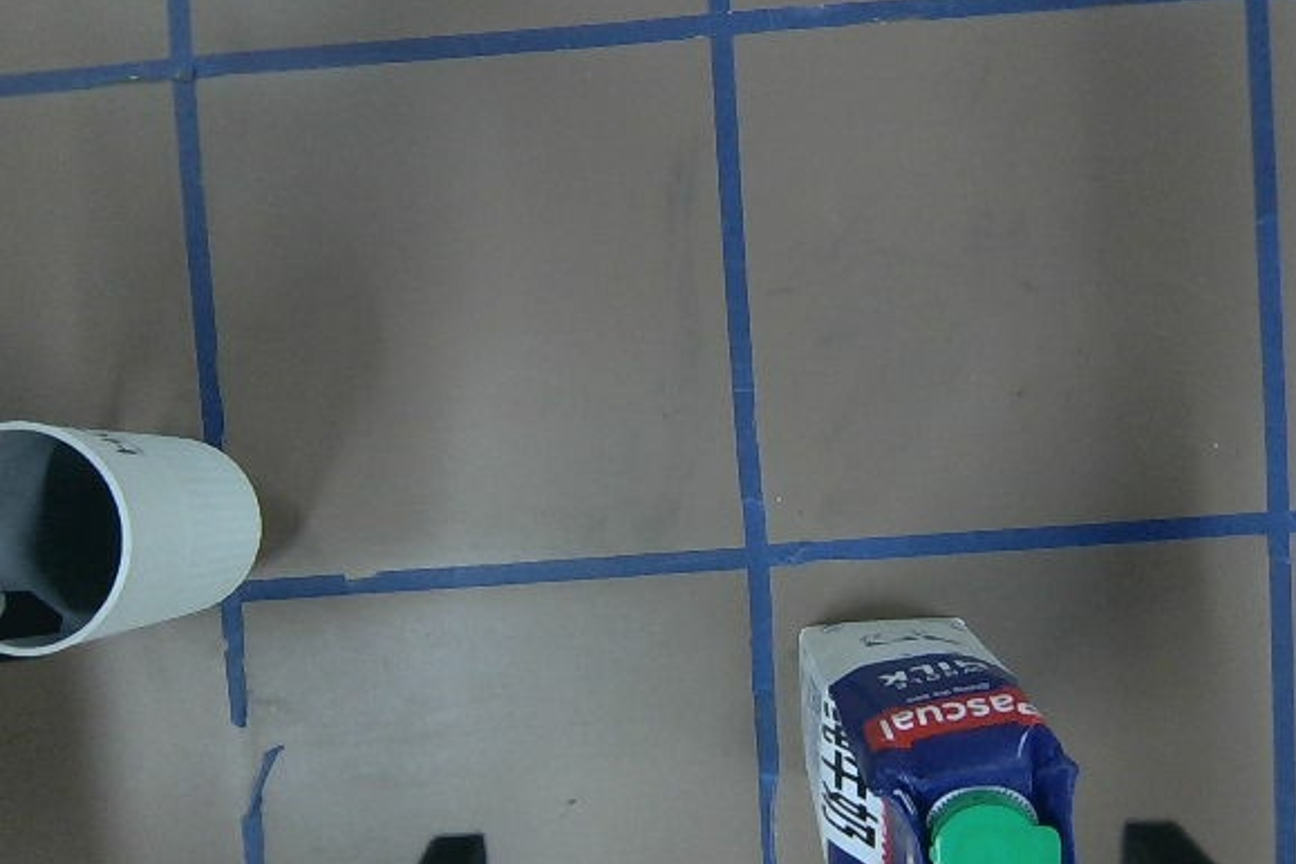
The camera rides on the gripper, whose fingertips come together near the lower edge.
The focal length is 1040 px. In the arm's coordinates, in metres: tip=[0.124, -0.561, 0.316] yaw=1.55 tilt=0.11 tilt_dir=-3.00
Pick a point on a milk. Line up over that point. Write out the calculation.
Milk: at (941, 766)
Spot straight below the gripper: (762, 596)
Offset right in the picture ≈ 0.048 m
Offset up in the picture ≈ -0.028 m
Picture right, in the arm's axes = (cos(yaw), sin(yaw)) = (cos(1.55), sin(1.55)) = (0.021, 1.000)
Picture up, in the arm's axes = (-sin(yaw), cos(yaw)) = (-1.000, 0.021)
Move = offset right × picture right + offset up × picture up = 0.048 × (0.021, 1.000) + (-0.028) × (-1.000, 0.021) = (0.029, 0.047) m
Target = tip + move = (0.124, -0.561) + (0.029, 0.047) = (0.153, -0.514) m
Distance to move = √(0.029² + 0.047²) = 0.055 m
Already lined up (within 0.02 m)? 0.055 ≥ 0.02, so no
